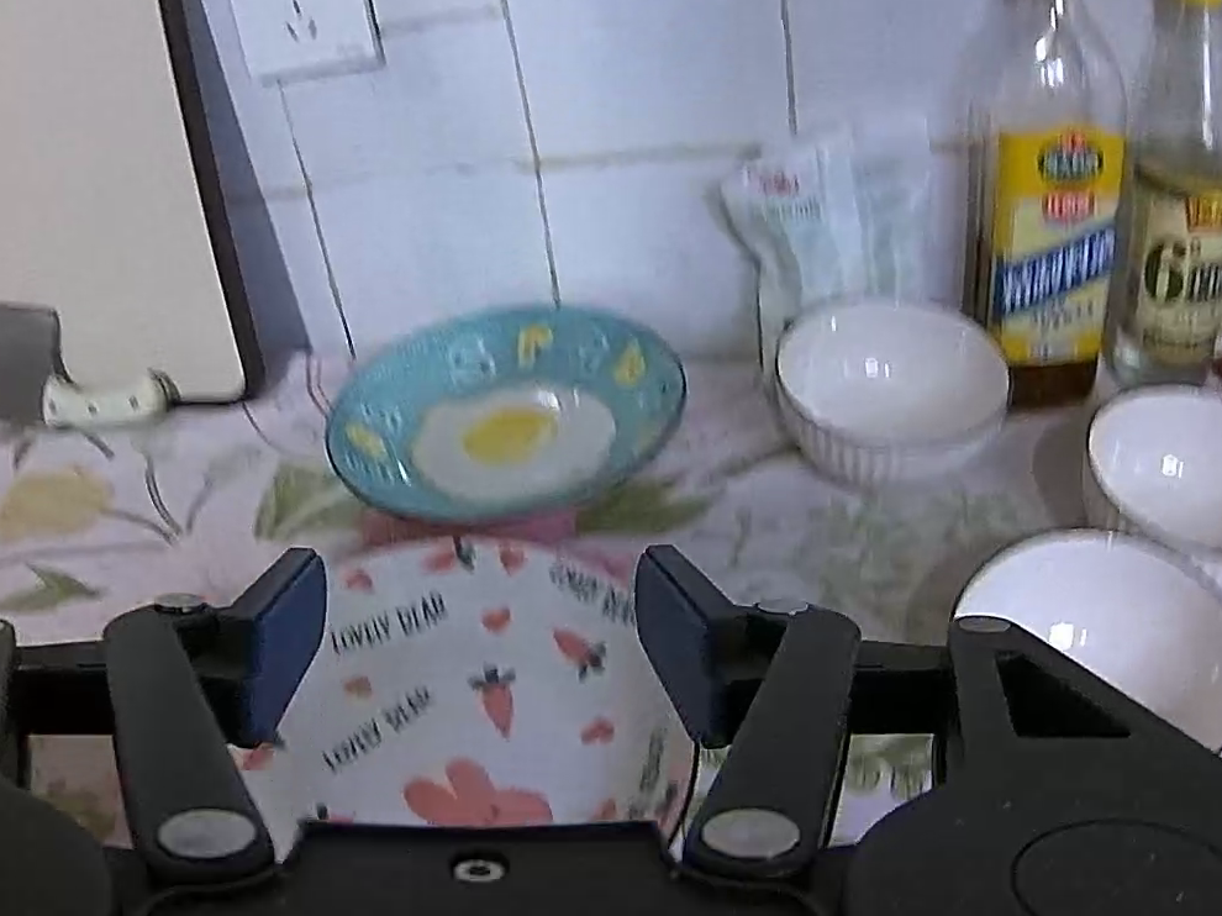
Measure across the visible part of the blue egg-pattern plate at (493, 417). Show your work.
True size ≈ 19.9 cm
Opposite edges: (329, 452), (682, 375)
Size in pixels = √((682 − 329)² + (452 − 375)²) = 361 px
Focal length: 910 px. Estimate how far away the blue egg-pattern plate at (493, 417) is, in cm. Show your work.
Depth = focal length × true size / size in pixels = 910 × 19.9 / 361 = 50.2 cm
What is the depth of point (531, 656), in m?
0.351
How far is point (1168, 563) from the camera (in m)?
0.264
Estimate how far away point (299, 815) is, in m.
0.304
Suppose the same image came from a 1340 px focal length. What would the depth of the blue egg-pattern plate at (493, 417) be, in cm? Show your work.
Depth = focal length × true size / size in pixels = 1340 × 19.9 / 361 = 73.9 cm
